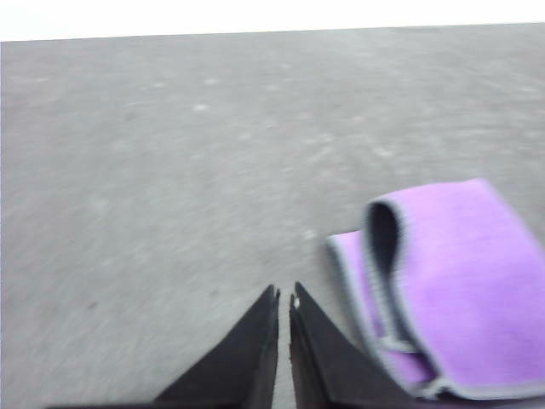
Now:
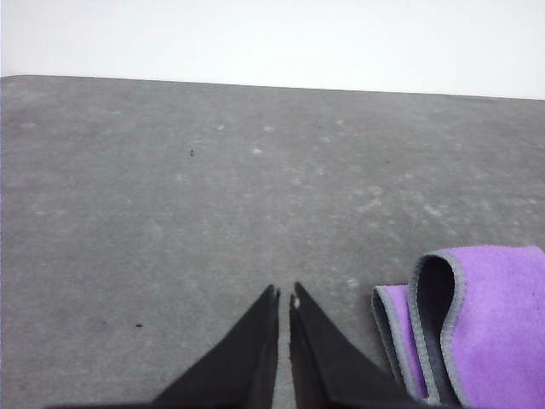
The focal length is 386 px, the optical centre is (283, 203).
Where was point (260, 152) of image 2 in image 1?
[204, 108]
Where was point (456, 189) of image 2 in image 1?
[405, 127]
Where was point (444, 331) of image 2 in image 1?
[396, 271]
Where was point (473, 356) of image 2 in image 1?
[425, 290]
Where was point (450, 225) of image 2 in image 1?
[400, 164]
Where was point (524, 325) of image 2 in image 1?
[470, 255]
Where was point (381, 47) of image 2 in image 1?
out of view
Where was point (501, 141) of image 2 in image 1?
[447, 73]
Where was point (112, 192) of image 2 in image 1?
[47, 170]
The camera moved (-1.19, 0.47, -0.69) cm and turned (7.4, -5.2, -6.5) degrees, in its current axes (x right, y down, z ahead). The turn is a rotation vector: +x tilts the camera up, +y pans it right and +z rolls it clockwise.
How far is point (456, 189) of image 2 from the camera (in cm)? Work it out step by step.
Match in image 1: (405, 127)
Lens distortion: small
Without the rotation = (405, 127) rotated by (-7.4, 5.2, 6.5) degrees = (448, 192)
Parallax in x = 448 - 456 = -8 px, too small to triangulate
Depth by eye ≈ 43.5 cm
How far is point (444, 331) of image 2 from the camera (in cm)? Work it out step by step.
Match in image 1: (396, 271)
Lens distortion: small
Without the rotation = (396, 271) rotated by (-7.4, 5.2, 6.5) degrees = (428, 342)
Parallax in x = 428 - 444 = -16 px
Pixels from centre = 428 - 283 = 145 px
Depth = (focal length * move right - pixels from centre * move ahead) / parallax = (386 * (-1.19) - 145 * (-0.69)) / (-16) = (-459.34 - (-100.05)) / (-16) = -359.29 / (-16) = 22.5 cm
